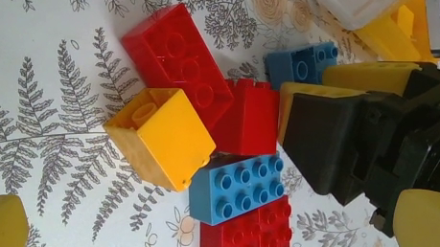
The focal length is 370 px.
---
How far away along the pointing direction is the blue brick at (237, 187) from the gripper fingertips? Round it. approximately 10cm
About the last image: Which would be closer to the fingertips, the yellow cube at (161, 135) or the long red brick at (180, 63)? the yellow cube
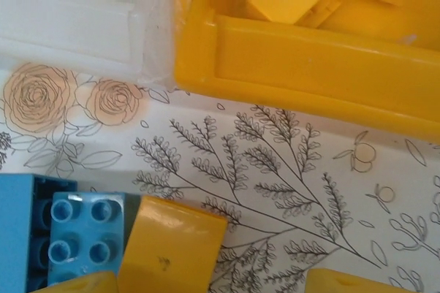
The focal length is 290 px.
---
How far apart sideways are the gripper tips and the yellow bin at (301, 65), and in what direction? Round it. right by 3cm
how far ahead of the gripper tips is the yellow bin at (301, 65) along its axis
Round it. approximately 3cm
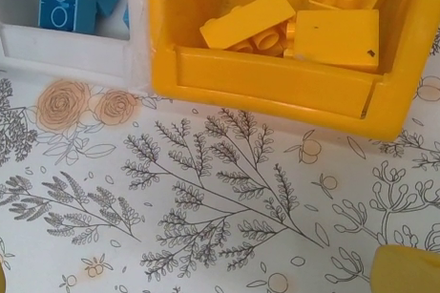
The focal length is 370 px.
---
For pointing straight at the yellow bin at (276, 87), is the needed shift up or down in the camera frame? up
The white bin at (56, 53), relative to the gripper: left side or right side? left
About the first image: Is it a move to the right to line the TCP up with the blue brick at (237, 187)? yes
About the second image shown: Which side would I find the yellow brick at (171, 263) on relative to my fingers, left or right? left
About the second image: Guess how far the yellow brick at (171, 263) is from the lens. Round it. approximately 10cm
